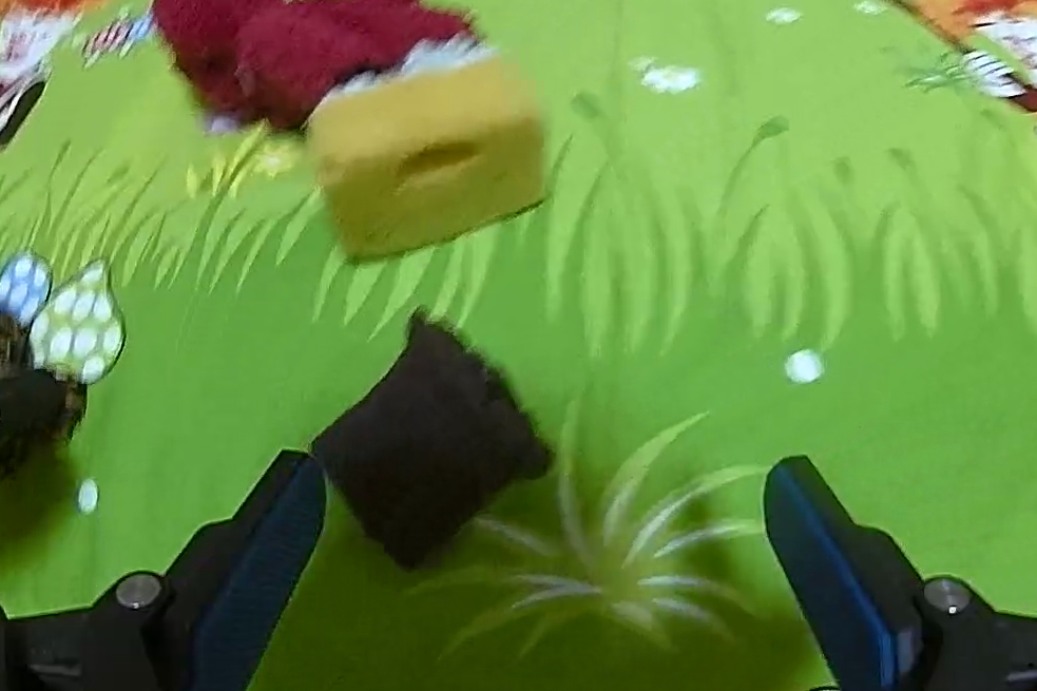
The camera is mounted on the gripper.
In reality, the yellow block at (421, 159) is 0.063 m wide.
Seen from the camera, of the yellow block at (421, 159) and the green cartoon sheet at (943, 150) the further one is the green cartoon sheet.
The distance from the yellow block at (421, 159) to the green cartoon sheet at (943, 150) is 0.200 m.
